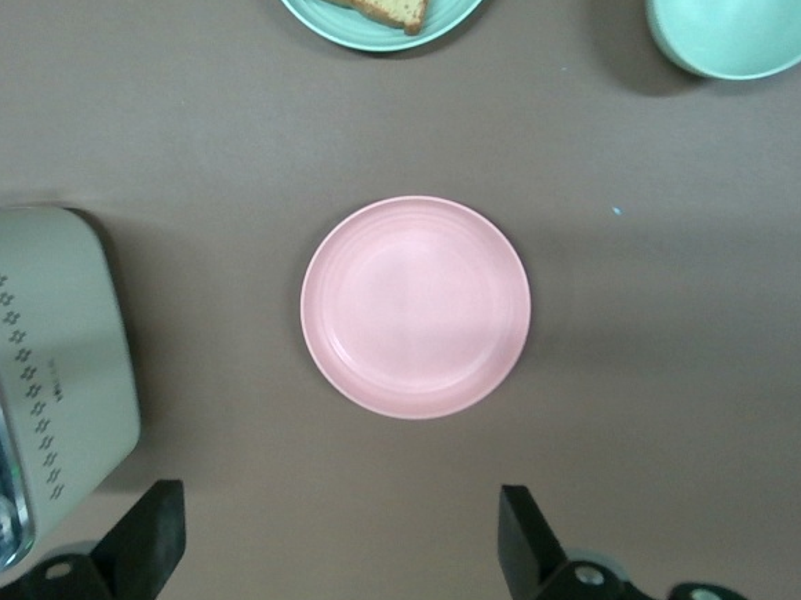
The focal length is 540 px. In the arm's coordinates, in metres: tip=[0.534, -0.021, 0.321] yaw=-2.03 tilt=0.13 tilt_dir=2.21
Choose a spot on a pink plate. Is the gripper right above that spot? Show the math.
Pink plate: at (417, 302)
Spot straight below the gripper: (386, 307)
Offset right in the image ≈ 0.027 m
Offset up in the image ≈ 0.003 m
Image right, in the arm's axes = (cos(yaw), sin(yaw)) = (cos(-2.03), sin(-2.03)) = (-0.443, -0.896)
Image up, in the arm's axes = (-sin(yaw), cos(yaw)) = (0.896, -0.443)
Move = offset right · image right + offset up · image up = 0.027 · (-0.443, -0.896) + 0.003 · (0.896, -0.443) = (-0.009, -0.026) m
New position = tip + move = (0.534, -0.021) + (-0.009, -0.026) = (0.525, -0.047) m
Distance to move = √((-0.009)² + (-0.026)²) = 0.028 m
Lined up (within 0.02 m)? 0.028 ≥ 0.02, so no
